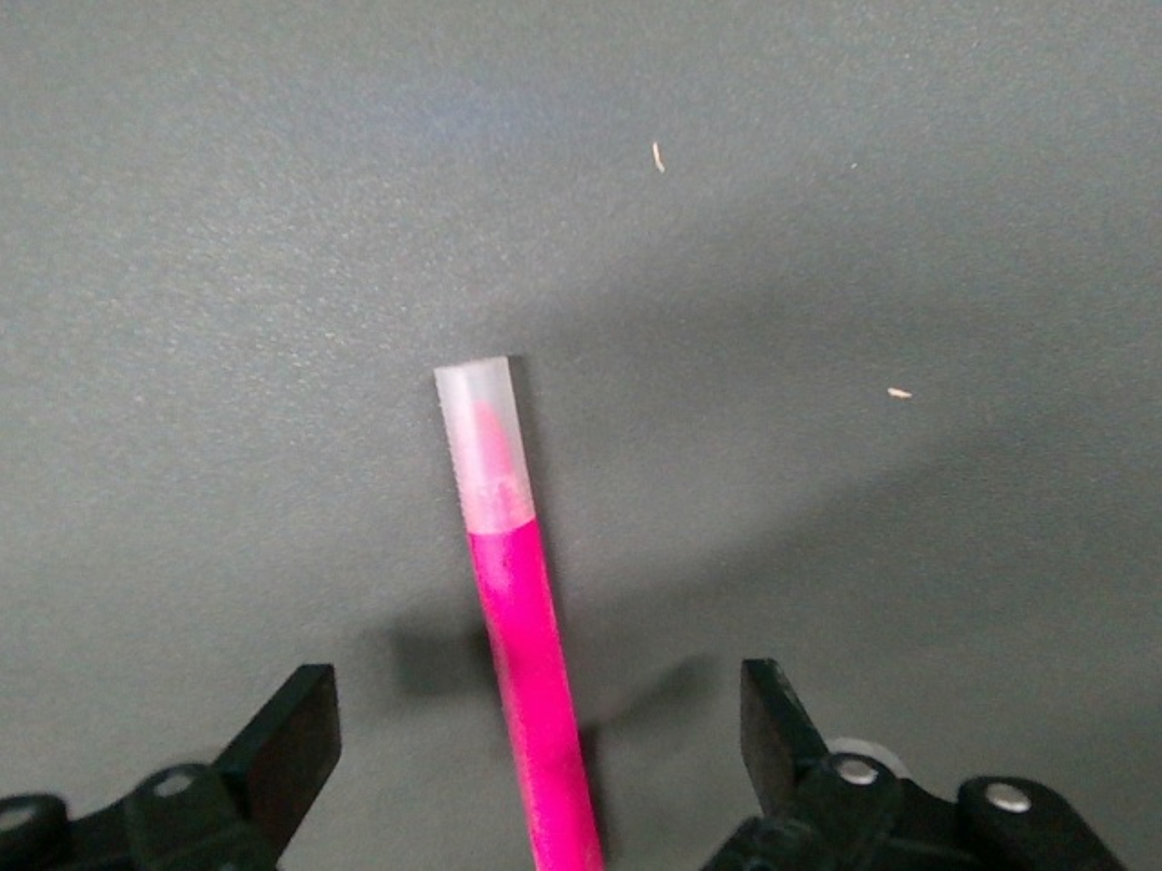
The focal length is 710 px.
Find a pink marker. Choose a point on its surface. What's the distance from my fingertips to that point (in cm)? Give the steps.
Where the fingertips would meet: pixel (542, 709), depth ≈ 16.4 cm
Pink marker: pixel (478, 403), depth ≈ 15.0 cm
Ahead = object depth - fingertip depth = 15.0 - 16.4 = -1.4 cm
Right of the fingertips ≈ -1.3 cm
Down from the fingertips ≈ -7.1 cm
Distance = sqrt(ahead^2 + right^2 + down^2) = sqrt((-1.4)^2 + (-1.3)^2 + (-7.1)^2) = 7.4 cm
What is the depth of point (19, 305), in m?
0.153
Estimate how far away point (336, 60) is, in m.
0.144
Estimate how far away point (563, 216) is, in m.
0.149
